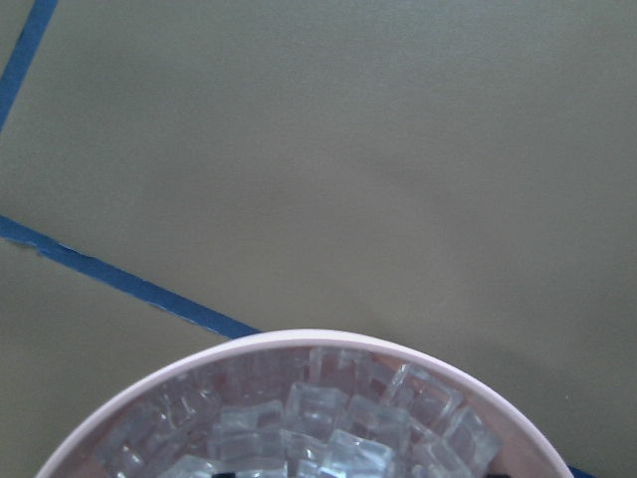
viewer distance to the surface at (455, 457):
18.2 cm
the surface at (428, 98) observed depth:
23.8 cm
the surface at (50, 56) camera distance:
22.8 cm
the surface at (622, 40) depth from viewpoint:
24.1 cm
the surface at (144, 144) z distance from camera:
23.2 cm
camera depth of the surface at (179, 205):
23.4 cm
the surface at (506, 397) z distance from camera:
24.5 cm
